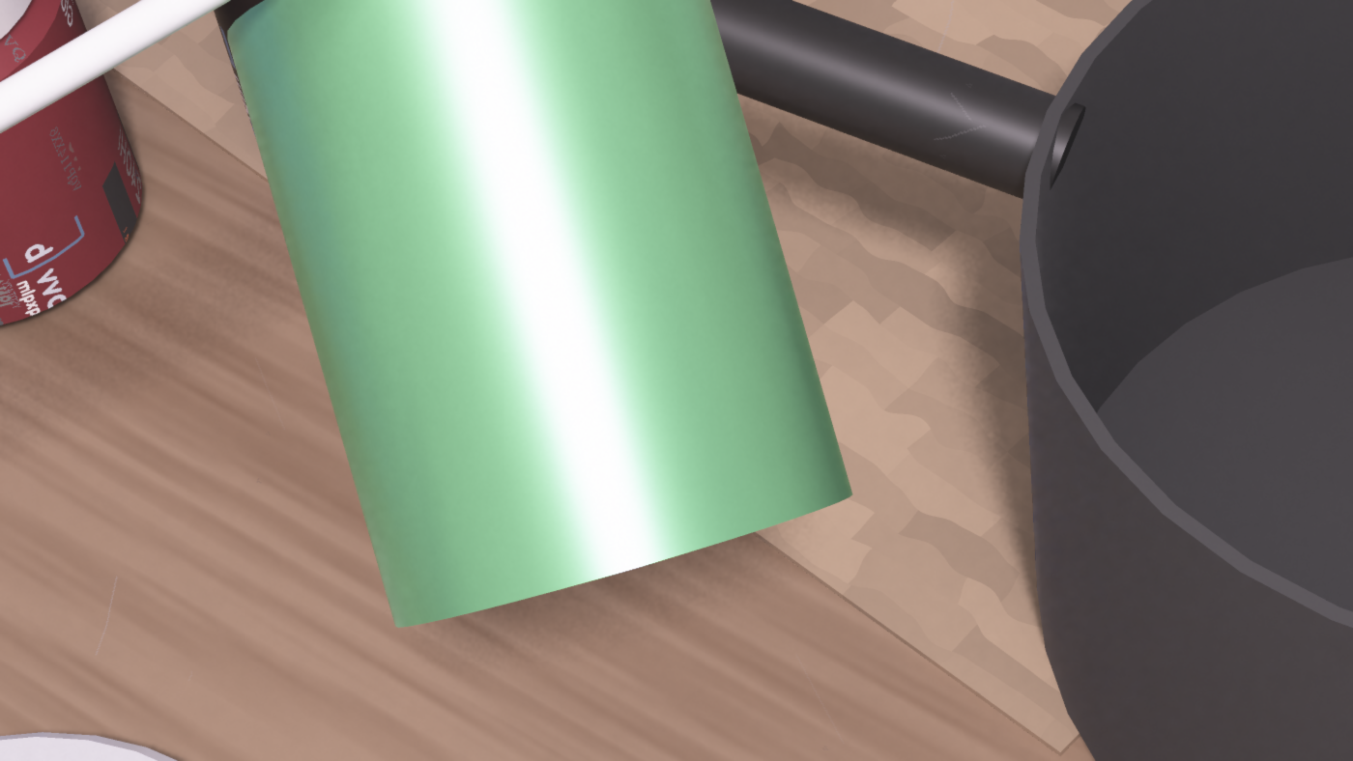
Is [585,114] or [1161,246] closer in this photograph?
[585,114]

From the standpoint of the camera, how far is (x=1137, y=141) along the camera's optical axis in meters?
0.568

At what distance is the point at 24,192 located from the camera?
2.111 feet

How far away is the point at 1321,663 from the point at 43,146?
0.338 meters

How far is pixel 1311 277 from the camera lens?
0.634 m

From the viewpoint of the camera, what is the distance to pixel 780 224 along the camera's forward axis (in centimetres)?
66.9

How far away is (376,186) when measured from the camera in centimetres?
37.3

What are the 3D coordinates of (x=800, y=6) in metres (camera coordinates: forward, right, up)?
(0.539, 0.025, 0.076)

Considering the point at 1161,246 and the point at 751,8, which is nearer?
the point at 751,8

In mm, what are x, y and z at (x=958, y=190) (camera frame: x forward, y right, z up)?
(670, 71, 48)

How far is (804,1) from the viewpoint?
2.360ft

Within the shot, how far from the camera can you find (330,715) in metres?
0.593

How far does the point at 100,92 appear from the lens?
2.175 feet

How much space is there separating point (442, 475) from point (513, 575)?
0.017 meters

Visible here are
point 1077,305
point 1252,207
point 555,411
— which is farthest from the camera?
point 1252,207

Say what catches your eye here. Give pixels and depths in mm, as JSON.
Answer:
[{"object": "mug", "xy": [536, 286], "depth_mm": 368}]

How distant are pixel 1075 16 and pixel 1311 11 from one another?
136 mm

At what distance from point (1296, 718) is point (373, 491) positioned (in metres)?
0.183
